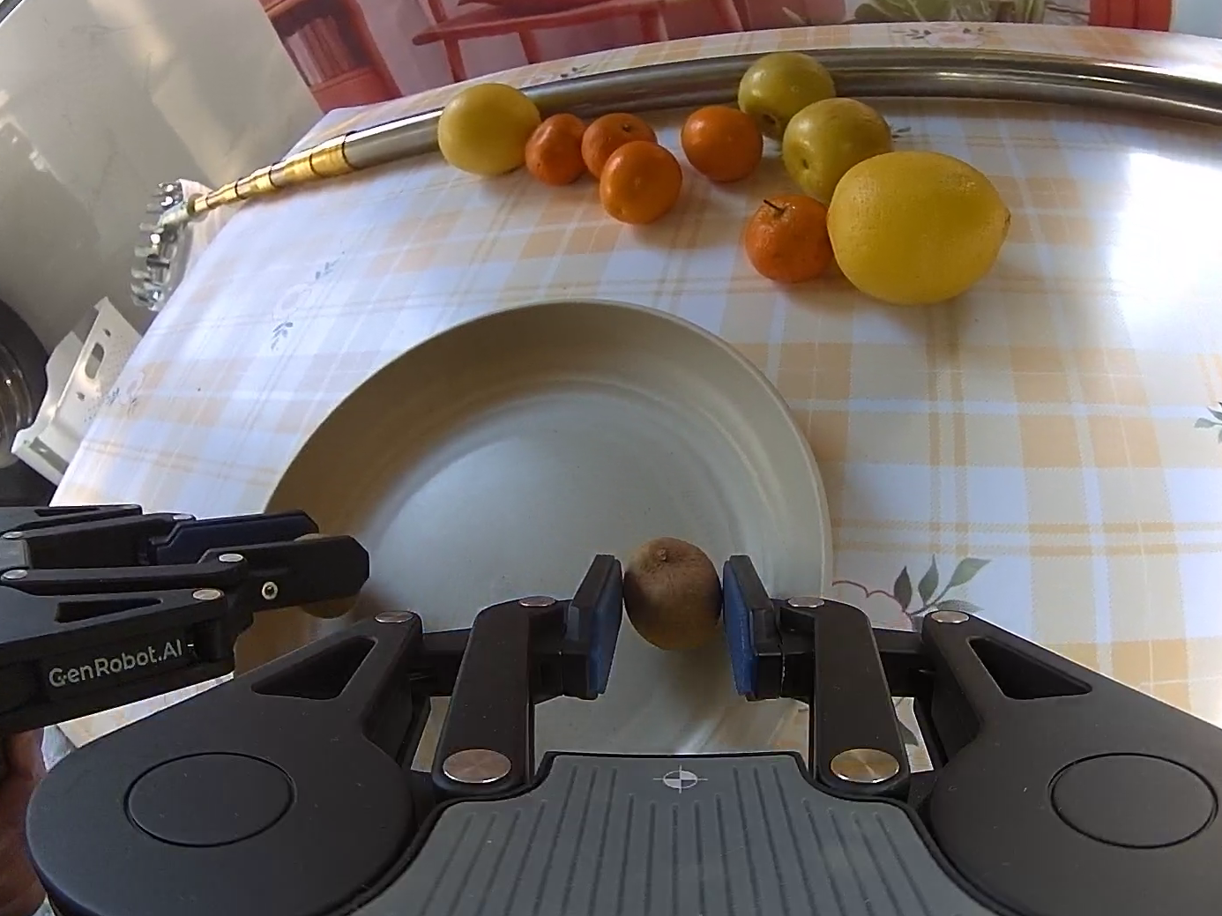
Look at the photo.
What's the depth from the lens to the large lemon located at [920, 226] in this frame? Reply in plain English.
The large lemon located at [920, 226] sits about 0.194m away.
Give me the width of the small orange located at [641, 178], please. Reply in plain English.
0.036m
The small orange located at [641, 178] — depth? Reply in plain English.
0.273m, roughly.
